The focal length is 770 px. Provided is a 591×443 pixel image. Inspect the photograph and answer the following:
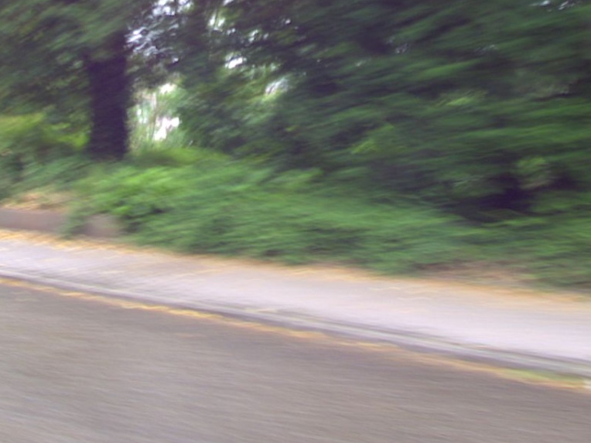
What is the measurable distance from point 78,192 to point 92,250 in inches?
75.9

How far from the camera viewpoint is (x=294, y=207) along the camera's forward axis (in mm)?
9276

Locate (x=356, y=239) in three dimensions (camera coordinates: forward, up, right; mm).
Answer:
(8948, -179, 665)

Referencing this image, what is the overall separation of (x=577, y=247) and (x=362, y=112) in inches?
97.2

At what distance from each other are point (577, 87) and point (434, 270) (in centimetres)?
231

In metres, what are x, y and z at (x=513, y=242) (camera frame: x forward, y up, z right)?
(8.28, -0.18, 2.15)

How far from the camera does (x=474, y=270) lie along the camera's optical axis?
8120mm

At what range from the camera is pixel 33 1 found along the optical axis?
11.0m

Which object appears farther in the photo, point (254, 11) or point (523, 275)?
point (254, 11)

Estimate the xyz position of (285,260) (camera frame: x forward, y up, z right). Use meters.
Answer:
(9.03, -0.43, -0.14)

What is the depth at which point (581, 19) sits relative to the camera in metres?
6.98

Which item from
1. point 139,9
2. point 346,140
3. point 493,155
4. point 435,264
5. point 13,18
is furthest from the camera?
point 139,9

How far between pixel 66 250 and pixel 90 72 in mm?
3886

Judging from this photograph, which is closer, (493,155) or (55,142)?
(493,155)

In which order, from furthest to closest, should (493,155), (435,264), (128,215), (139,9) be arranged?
(139,9) > (128,215) > (435,264) > (493,155)

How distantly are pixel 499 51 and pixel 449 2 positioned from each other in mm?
875

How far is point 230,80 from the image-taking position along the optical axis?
10546mm

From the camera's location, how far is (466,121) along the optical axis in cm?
790

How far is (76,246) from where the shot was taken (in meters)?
11.1

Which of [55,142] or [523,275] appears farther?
[55,142]

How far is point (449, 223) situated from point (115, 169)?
16.5 feet

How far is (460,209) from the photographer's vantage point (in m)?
8.88

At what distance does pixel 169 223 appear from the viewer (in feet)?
33.8
